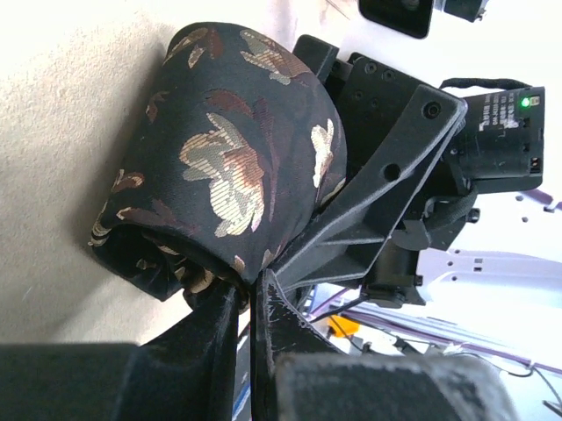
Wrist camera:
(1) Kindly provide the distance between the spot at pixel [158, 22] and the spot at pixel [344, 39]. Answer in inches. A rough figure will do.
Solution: 14 inches.
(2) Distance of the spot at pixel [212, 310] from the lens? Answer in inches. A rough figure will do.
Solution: 4 inches.
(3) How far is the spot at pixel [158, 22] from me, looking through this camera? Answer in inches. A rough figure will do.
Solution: 5 inches.
